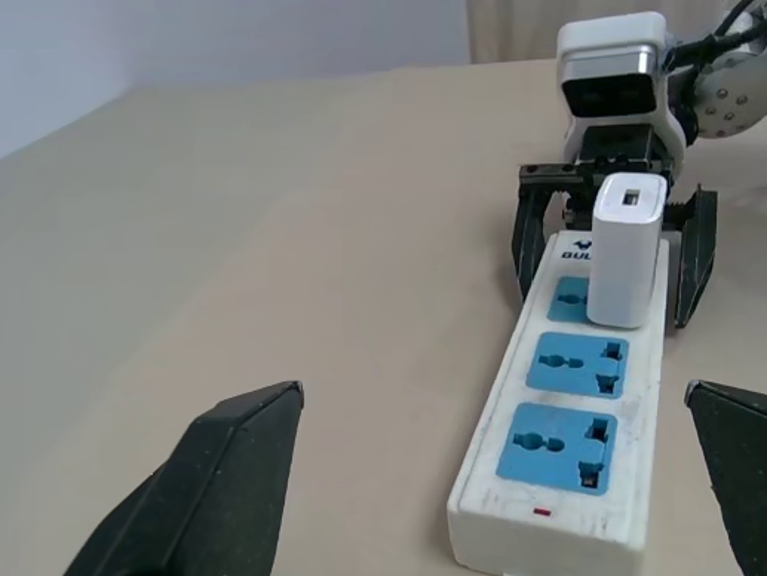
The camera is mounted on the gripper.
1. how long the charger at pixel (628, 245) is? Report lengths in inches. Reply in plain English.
End to end, the charger at pixel (628, 245) spans about 2.4 inches.
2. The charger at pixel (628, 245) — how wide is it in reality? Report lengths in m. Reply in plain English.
The width of the charger at pixel (628, 245) is 0.023 meters.
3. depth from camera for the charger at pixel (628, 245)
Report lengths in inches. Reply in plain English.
Seen from the camera, the charger at pixel (628, 245) lies at a depth of 8.2 inches.
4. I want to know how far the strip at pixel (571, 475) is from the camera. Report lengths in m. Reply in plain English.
The strip at pixel (571, 475) sits 0.182 meters from the camera.
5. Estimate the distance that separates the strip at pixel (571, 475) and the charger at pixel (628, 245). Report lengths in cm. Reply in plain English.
The straight-line distance between the strip at pixel (571, 475) and the charger at pixel (628, 245) is 8.6 centimeters.
